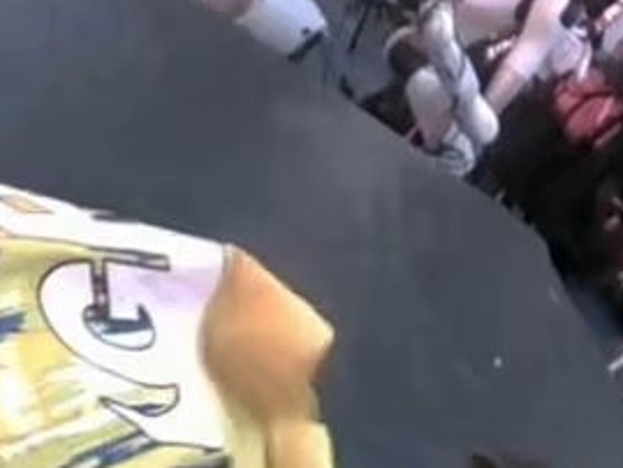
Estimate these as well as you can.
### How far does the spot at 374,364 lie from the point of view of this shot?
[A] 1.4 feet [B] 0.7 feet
[A] 1.4 feet

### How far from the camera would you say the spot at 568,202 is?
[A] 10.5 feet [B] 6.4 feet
[A] 10.5 feet

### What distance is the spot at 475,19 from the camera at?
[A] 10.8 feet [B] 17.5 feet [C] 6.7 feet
[C] 6.7 feet

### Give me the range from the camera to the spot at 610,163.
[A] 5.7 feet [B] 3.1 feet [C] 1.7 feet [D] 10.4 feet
[D] 10.4 feet

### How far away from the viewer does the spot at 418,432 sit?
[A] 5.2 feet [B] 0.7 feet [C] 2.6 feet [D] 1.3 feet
[D] 1.3 feet

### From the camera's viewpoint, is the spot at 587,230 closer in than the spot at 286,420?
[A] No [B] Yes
[A] No

